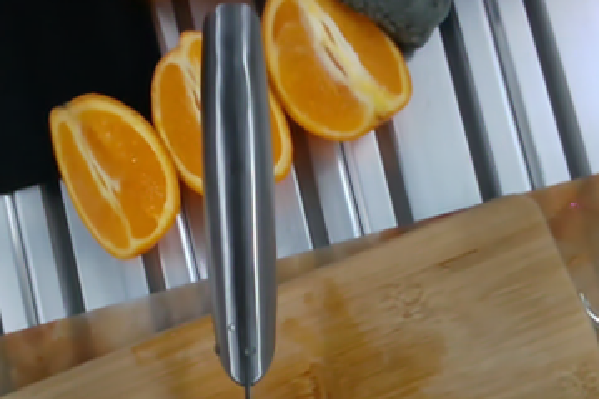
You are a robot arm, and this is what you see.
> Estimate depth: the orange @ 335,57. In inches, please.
Approx. 12.6 in.
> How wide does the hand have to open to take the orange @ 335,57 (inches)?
Approx. 2.0 in.
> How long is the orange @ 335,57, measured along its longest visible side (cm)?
Approx. 7.3 cm.
